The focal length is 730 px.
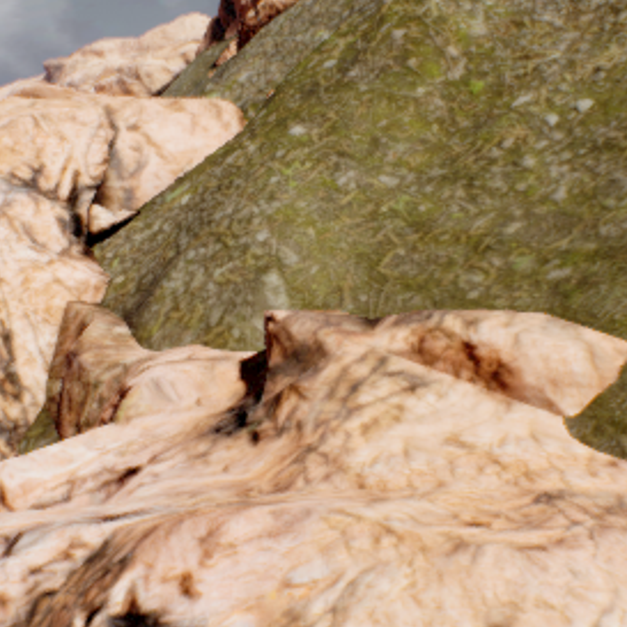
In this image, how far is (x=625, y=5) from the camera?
3734cm

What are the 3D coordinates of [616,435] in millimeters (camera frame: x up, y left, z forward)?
(-2772, -7071, 17503)

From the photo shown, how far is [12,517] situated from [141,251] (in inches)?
938

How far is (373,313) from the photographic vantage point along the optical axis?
2757 centimetres

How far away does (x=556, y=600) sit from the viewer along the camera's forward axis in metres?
9.76

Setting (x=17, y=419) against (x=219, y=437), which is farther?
(x=17, y=419)

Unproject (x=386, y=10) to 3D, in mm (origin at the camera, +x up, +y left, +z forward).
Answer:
(19227, -4589, 45057)

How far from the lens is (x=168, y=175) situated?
45.1 m

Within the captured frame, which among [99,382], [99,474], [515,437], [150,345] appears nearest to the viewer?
[515,437]

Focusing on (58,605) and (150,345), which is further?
(150,345)

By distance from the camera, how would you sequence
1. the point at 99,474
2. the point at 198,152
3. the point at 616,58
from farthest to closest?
the point at 198,152 → the point at 616,58 → the point at 99,474

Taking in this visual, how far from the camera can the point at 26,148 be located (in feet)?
128

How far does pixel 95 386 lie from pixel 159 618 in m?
19.0

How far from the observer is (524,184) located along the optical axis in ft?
99.4

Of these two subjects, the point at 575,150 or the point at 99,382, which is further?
the point at 575,150

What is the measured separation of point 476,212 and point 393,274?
464 cm

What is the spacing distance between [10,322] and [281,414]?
18.4 meters

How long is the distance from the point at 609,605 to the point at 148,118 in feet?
136

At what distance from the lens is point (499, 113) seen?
3554 centimetres

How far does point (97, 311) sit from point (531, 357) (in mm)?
21440

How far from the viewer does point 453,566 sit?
406 inches

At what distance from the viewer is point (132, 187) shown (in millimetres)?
43887

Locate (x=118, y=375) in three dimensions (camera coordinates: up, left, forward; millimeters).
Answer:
(-2252, 7463, 28163)
